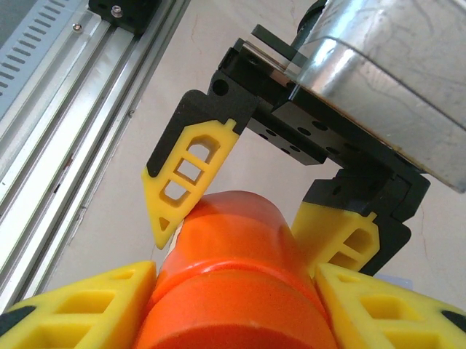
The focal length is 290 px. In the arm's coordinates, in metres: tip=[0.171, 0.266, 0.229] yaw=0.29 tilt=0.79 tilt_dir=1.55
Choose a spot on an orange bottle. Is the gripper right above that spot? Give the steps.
Orange bottle: pixel (235, 287)
Where the gripper would land: (235, 276)
Error right in the picture ≈ -0.009 m
Error up in the picture ≈ -0.001 m
Picture right, in the arm's axes = (cos(yaw), sin(yaw)) = (cos(0.29), sin(0.29)) = (0.958, 0.286)
Picture up, in the arm's axes = (-sin(yaw), cos(yaw)) = (-0.286, 0.958)
Move = error right × picture right + error up × picture up = -0.009 × (0.958, 0.286) + (-0.001) × (-0.286, 0.958) = (-0.008, -0.004) m
New position = tip + move = (0.171, 0.266) + (-0.008, -0.004) = (0.163, 0.262) m
Distance to move = √((-0.008)² + (-0.004)²) = 0.009 m
Lined up (within 0.02 m)? 0.009 < 0.02, so yes
